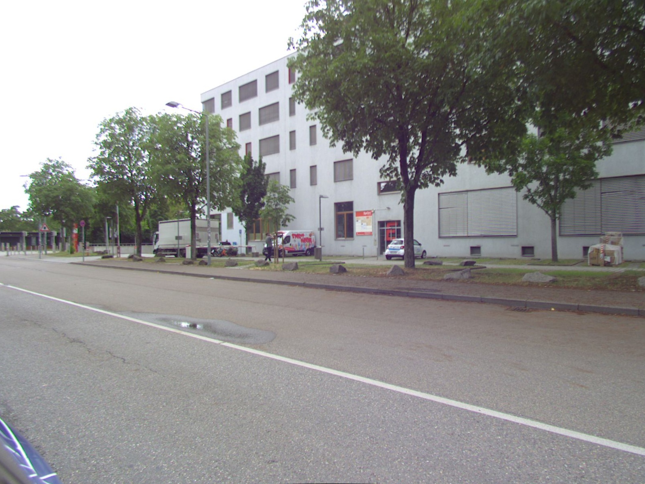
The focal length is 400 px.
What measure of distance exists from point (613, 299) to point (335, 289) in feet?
23.2

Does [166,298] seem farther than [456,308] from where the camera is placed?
Yes

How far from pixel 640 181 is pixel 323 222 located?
24672 millimetres

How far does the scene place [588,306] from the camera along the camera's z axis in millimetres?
7979

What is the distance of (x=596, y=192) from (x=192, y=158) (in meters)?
25.2

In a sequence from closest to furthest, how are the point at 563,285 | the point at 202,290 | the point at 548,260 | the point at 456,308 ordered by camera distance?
the point at 456,308 → the point at 563,285 → the point at 202,290 → the point at 548,260

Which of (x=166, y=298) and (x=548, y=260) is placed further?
(x=548, y=260)

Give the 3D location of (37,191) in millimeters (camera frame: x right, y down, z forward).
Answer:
(-28057, -4797, 40446)

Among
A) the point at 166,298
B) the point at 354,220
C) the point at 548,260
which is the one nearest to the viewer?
the point at 166,298

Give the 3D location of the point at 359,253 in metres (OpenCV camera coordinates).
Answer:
(3.36, 1.00, 36.26)

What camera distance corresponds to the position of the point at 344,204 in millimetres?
39695

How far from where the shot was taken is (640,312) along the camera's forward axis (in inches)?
291

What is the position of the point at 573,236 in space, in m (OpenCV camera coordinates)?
(15.87, -0.35, 25.02)

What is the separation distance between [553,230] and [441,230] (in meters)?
7.80

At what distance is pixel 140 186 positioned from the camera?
29483 millimetres

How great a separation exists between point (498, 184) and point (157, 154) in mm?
25113

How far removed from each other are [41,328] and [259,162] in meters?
34.7

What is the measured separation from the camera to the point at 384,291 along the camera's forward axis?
11341 millimetres

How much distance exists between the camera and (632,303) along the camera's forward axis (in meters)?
8.01

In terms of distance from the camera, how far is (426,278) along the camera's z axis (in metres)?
13.4

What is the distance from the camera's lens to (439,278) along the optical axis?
13059mm

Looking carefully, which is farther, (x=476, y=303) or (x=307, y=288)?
(x=307, y=288)

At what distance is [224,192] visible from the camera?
25.1 metres
